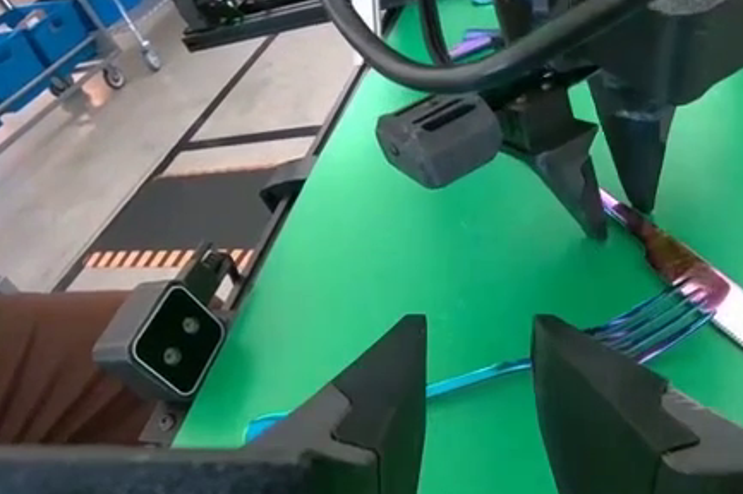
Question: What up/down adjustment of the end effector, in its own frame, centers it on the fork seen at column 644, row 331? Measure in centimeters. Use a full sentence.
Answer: The gripper's vertical error to the fork seen at column 644, row 331, expressed in its own frame, is 5.9 centimeters down.

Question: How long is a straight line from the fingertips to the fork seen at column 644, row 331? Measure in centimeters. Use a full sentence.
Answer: The straight-line distance between the gripper tips and the fork seen at column 644, row 331 is 14.2 centimeters.

